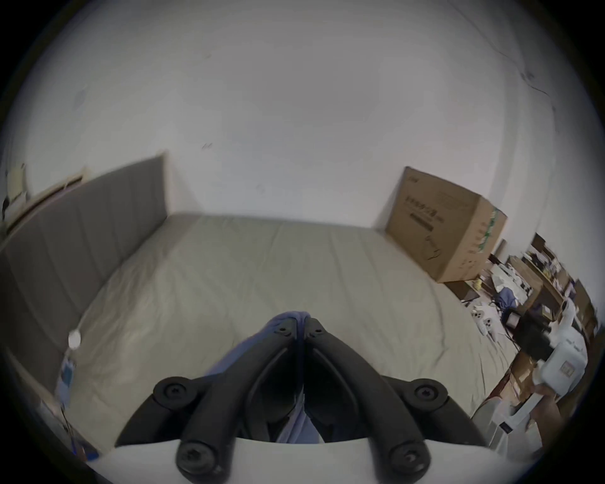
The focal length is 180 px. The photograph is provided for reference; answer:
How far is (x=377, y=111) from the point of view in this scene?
32.00 inches

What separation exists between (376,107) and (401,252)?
884mm

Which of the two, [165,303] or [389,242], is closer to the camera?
[165,303]

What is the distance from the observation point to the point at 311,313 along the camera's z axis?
50.4 cm

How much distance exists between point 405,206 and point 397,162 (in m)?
0.297

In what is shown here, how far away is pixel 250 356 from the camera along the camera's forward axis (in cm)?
6.8

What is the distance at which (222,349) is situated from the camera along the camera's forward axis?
0.354 m

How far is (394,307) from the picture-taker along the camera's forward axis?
0.569 m

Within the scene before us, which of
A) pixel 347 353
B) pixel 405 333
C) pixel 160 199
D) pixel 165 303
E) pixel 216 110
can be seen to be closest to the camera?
pixel 347 353

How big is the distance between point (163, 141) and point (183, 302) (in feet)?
3.057

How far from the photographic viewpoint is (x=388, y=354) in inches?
15.84

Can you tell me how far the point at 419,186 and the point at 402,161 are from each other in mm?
217

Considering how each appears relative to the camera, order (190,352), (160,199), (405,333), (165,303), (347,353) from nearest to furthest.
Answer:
(347,353)
(190,352)
(165,303)
(405,333)
(160,199)

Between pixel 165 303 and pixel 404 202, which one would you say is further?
pixel 404 202

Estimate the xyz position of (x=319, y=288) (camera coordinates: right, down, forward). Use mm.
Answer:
(56, 157, 606)

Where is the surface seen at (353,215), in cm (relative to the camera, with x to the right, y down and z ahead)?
(34.0, -18.4, 115.8)

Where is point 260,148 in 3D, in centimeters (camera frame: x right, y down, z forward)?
(-22.9, -50.8, 86.8)

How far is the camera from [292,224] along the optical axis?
40.55 inches

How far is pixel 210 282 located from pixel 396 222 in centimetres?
117.2

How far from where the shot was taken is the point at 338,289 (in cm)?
61.3

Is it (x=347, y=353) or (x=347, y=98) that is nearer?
(x=347, y=353)

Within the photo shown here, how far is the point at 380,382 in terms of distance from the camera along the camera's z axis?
0.049 meters

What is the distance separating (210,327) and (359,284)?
528mm
